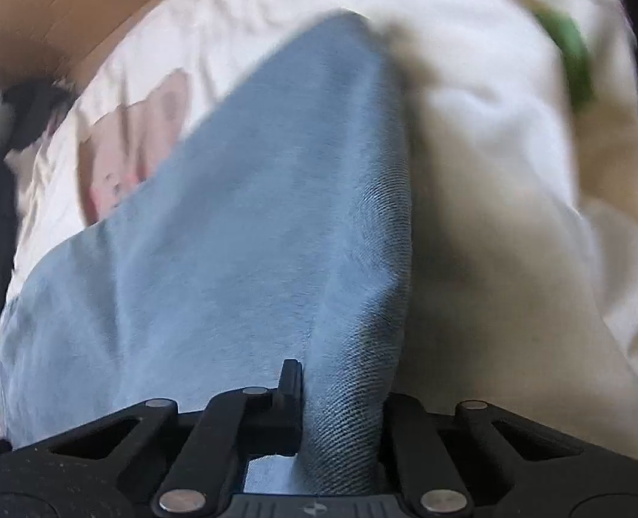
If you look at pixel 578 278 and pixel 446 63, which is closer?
pixel 578 278

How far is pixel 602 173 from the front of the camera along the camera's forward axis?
0.128 m

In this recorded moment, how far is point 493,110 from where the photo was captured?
0.478 ft

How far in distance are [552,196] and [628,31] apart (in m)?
0.072

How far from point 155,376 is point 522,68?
224 mm

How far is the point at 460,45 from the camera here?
0.161 m

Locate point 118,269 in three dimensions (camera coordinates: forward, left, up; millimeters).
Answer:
(272, 131, -7)

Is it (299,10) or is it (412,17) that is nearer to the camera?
(412,17)

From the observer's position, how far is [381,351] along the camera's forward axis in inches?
3.91

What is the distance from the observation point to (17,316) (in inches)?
14.55

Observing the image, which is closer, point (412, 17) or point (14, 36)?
point (412, 17)

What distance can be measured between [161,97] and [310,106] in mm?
222

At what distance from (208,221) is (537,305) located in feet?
0.503

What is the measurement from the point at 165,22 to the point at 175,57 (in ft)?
0.206

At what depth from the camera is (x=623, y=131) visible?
12.4 centimetres

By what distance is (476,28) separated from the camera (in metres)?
0.154

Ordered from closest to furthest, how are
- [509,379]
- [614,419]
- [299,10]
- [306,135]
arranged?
[614,419] → [509,379] → [306,135] → [299,10]

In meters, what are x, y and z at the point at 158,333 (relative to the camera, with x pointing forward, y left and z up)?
(0.229, 0.087, -0.040)

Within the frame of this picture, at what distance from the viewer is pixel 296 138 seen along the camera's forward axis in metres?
0.180

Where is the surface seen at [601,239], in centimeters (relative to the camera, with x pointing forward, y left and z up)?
(10.7, -7.8, 0.6)

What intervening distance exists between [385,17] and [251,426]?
190mm

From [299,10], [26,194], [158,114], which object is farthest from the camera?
[26,194]

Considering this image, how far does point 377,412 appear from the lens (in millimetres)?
90
